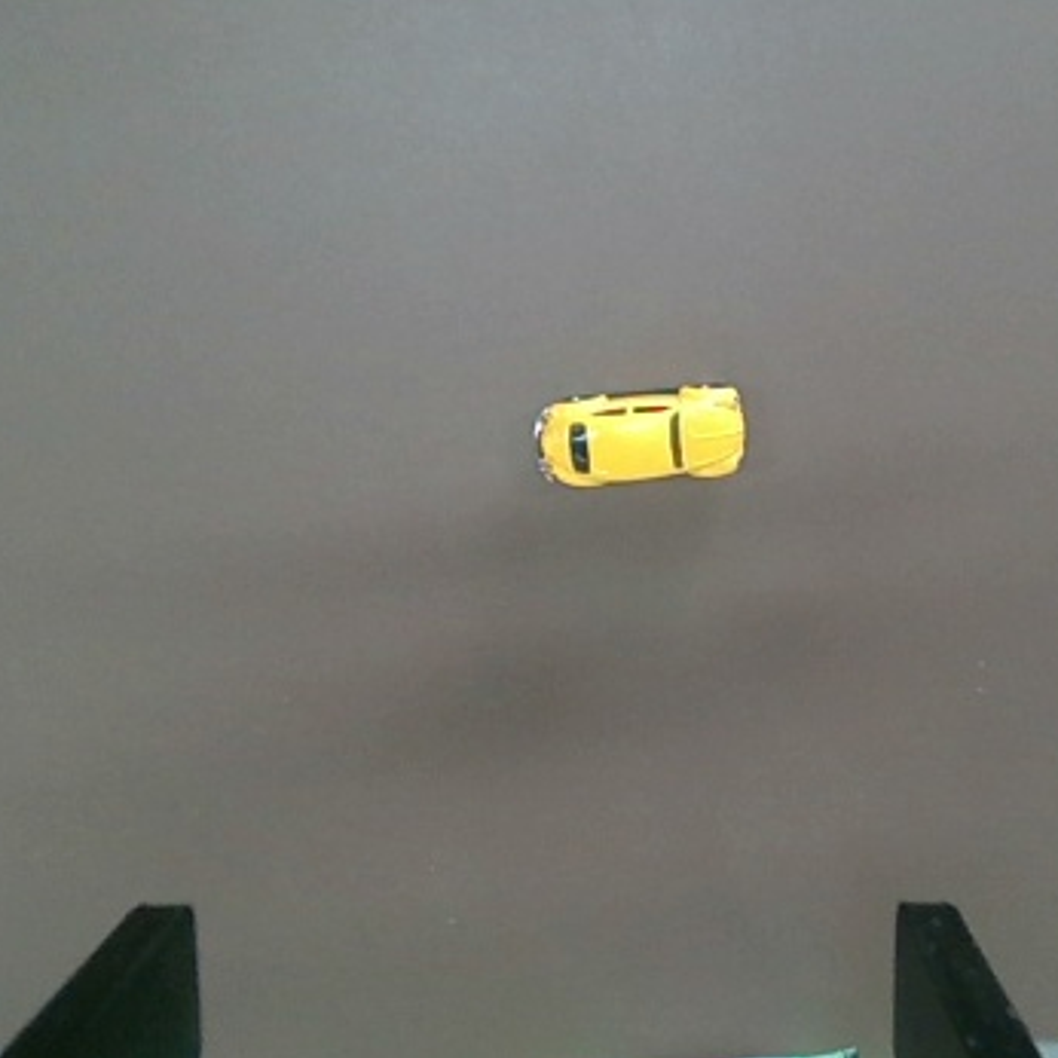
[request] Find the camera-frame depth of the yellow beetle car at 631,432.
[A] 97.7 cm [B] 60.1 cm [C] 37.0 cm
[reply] B
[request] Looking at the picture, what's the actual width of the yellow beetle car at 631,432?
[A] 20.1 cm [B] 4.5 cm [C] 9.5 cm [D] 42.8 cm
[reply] B
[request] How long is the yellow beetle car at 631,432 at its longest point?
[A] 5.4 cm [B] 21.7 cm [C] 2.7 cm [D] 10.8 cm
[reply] D
